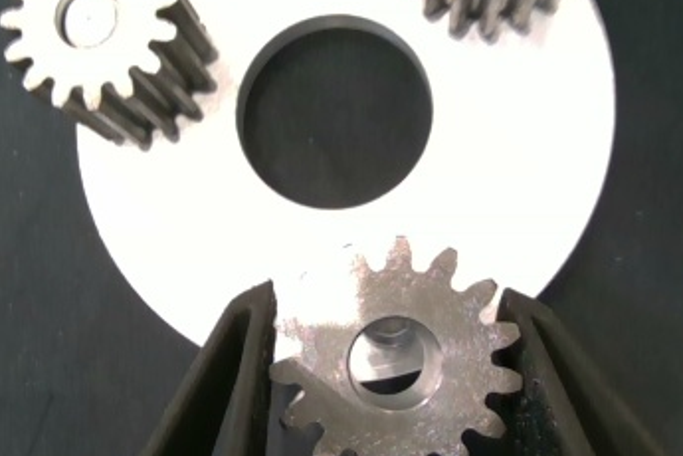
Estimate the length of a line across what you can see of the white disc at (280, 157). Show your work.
Real size ≈ 13.5 cm
Edge pixels: (80, 157), (608, 157)
Size in the image = 608 - 80 = 528 px
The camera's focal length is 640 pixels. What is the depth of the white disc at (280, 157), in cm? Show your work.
Depth = focal length · real size / size in the image = 640 · 13.5 / 528 = 16.4 cm
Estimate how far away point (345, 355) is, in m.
0.106
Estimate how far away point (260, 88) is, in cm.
17.3
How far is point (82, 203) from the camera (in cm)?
18.0
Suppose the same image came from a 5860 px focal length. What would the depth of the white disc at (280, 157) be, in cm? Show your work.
Depth = focal length · real size / size in the image = 5860 · 13.5 / 528 = 149.8 cm
